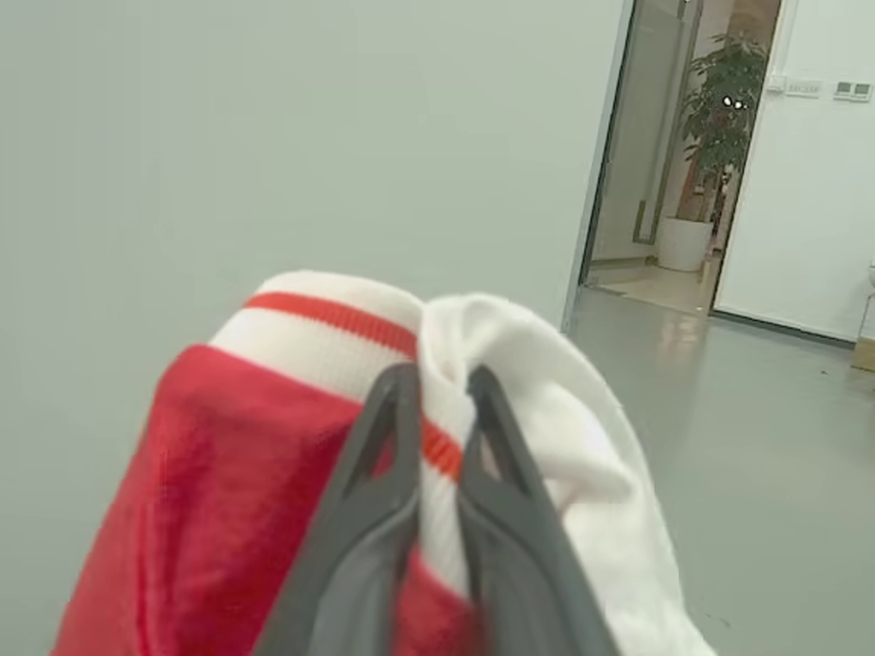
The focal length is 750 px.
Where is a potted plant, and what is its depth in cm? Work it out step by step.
Position in the image: (719, 108)
Edge pixels: (686, 270), (734, 38)
Span in pixels = sqrt((734 - 686)^2 + (270 - 38)^2) = 237 px
True span ≈ 134.2 cm
Depth = focal length * true span / span in pixels = 750 * 134.2 / 237 = 424.7 cm
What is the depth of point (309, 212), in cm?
73.0
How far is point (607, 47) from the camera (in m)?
1.010
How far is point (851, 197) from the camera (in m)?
3.454
